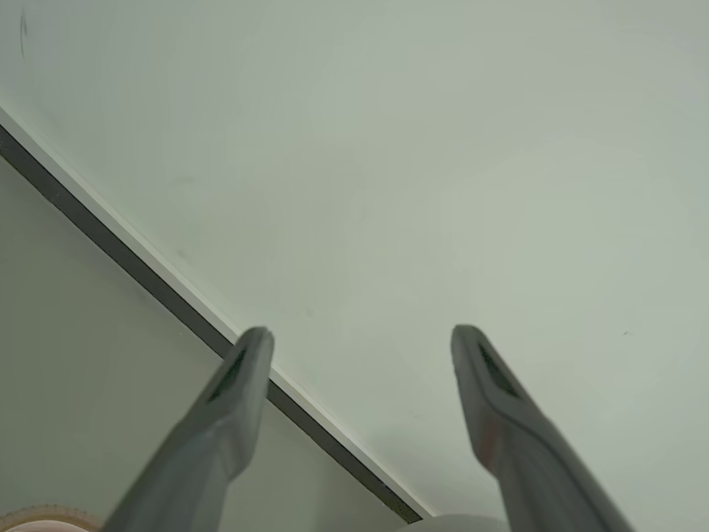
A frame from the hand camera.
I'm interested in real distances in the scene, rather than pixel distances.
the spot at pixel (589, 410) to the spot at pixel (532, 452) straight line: 83.6 cm.
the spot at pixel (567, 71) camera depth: 54.1 cm.
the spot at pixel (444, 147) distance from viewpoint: 59.4 cm.
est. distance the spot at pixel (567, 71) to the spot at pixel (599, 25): 5.5 cm.
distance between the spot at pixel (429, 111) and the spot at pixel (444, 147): 5.0 cm.
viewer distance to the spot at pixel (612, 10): 50.9 cm.
